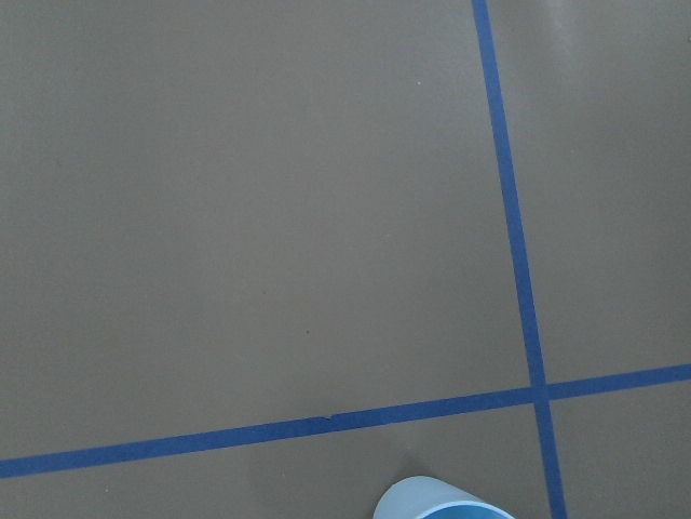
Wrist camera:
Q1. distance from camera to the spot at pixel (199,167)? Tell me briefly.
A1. It's 31.2 cm away.

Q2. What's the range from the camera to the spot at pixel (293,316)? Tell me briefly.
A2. The depth is 30.8 cm.

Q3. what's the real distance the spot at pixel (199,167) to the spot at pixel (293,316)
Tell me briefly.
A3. My estimate is 11.0 cm.

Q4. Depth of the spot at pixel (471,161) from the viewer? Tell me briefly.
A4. Roughly 32.9 cm from the viewpoint.

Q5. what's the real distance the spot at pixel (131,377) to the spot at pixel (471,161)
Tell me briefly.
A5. I get 25.0 cm.

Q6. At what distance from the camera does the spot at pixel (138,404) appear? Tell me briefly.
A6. 29.4 cm, roughly.

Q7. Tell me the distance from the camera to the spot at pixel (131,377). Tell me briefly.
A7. Roughly 29.5 cm.

